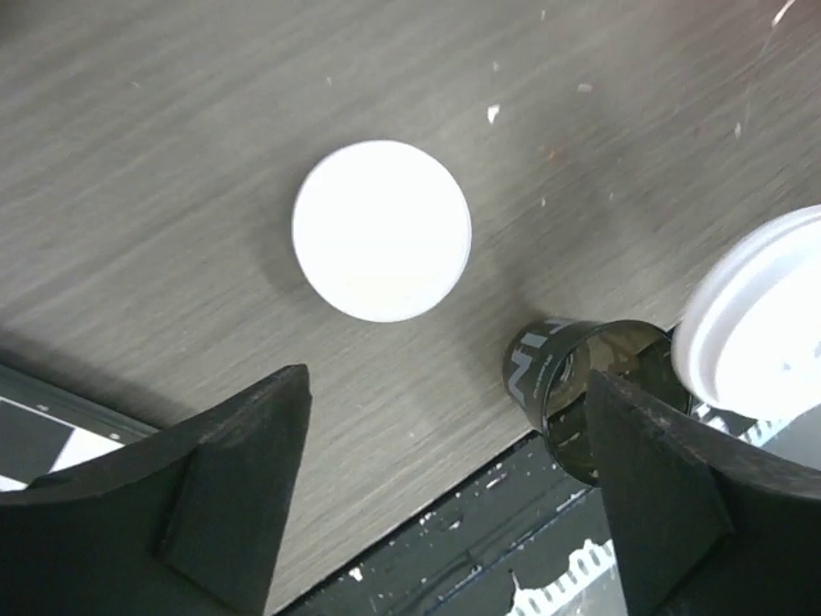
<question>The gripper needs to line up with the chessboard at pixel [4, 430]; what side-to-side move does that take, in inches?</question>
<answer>8.5 in to the left</answer>
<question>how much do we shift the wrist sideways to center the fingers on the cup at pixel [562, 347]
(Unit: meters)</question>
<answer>0.057 m to the right</answer>
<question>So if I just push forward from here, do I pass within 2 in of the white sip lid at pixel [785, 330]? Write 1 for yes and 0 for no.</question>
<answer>0</answer>
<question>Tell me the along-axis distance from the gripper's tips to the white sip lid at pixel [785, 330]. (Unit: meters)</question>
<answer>around 0.038 m</answer>
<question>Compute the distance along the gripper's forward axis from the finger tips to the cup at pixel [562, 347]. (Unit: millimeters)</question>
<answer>around 86 mm</answer>
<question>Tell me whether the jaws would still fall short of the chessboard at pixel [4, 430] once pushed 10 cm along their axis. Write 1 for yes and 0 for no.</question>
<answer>0</answer>
